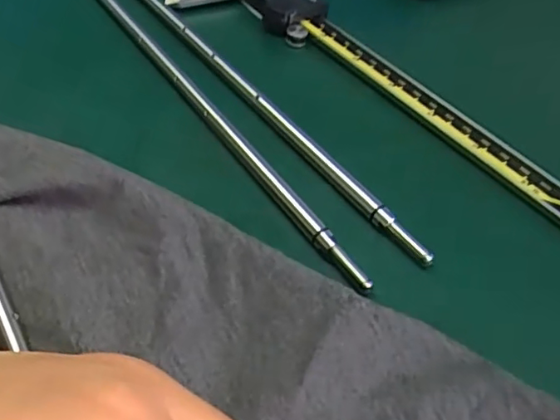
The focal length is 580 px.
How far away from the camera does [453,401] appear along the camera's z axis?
7.08 inches

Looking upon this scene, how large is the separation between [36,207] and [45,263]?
2.8 centimetres

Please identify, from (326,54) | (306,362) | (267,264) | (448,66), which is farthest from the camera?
(448,66)

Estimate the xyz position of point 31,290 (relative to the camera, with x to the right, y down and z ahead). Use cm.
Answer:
(-8.4, 2.7, 19.2)

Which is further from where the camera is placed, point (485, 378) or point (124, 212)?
point (124, 212)

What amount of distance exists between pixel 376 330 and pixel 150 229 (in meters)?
0.084

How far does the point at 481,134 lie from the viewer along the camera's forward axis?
259mm

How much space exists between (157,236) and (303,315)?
5.8 centimetres

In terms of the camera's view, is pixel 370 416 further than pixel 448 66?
No

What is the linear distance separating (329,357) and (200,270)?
0.173 ft

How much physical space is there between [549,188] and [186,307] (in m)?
0.153

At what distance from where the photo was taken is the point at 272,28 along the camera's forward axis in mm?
315

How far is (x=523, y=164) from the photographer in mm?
249

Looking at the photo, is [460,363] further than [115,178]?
No

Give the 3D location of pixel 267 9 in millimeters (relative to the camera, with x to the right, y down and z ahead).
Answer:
(-7, -109, 310)

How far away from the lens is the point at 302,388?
0.175 meters

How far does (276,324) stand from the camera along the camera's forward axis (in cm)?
19.0

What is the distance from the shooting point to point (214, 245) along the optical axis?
0.207 meters

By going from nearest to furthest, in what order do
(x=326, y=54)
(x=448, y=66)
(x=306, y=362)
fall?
1. (x=306, y=362)
2. (x=326, y=54)
3. (x=448, y=66)

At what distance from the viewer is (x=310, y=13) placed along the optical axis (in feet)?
1.023

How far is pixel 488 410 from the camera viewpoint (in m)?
0.179

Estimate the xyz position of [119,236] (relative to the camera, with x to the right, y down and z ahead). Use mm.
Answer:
(-59, 10, 210)
